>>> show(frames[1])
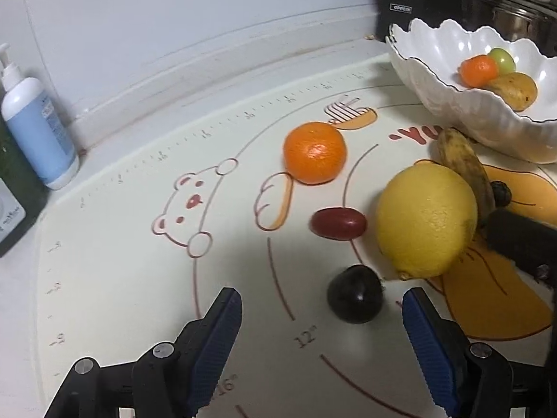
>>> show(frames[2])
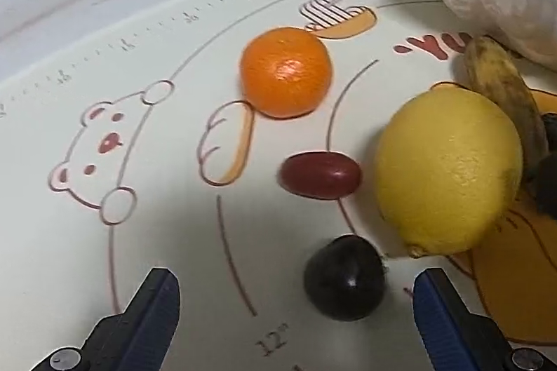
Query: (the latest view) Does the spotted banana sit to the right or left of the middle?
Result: right
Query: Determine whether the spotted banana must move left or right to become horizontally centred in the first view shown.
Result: left
